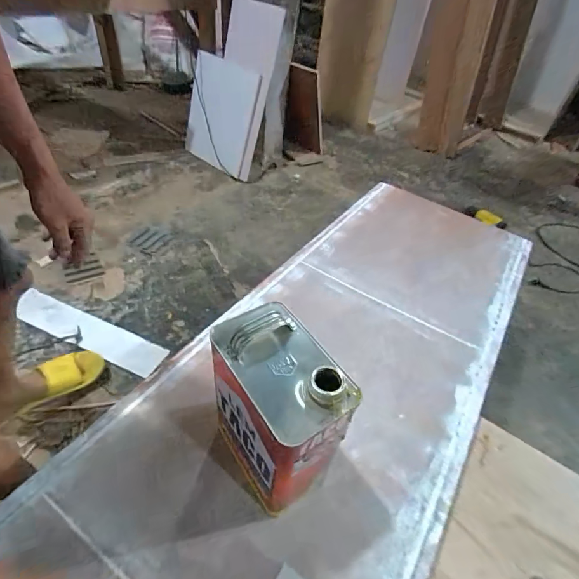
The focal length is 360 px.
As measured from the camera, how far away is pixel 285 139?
232.8cm

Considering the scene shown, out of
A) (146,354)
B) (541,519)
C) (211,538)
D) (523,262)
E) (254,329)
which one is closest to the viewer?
(254,329)

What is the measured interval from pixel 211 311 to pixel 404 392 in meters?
0.851

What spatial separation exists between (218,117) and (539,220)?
2.074 meters

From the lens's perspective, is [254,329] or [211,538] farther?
[211,538]

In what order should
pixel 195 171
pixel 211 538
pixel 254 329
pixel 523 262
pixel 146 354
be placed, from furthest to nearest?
1. pixel 195 171
2. pixel 146 354
3. pixel 523 262
4. pixel 211 538
5. pixel 254 329

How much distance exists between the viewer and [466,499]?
0.575 meters

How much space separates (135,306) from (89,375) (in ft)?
0.990

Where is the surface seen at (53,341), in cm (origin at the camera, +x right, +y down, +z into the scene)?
(-74.3, 16.3, 113.1)

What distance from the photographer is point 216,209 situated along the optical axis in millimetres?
1874

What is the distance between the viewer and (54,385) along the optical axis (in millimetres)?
1007

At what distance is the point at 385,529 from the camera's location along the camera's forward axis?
500mm

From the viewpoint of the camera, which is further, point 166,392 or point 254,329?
point 166,392

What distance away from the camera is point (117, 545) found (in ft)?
1.502

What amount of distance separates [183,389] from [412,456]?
397mm

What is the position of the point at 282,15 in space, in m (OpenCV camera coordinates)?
(-0.031, -1.260, 1.655)

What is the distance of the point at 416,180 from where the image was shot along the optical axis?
244.5 centimetres

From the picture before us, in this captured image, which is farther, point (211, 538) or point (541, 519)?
point (541, 519)

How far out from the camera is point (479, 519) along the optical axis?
55.4 cm

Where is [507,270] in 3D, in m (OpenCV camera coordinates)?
(0.604, -0.054, 0.996)

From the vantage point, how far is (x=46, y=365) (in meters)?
1.027

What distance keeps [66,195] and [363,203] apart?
0.859m
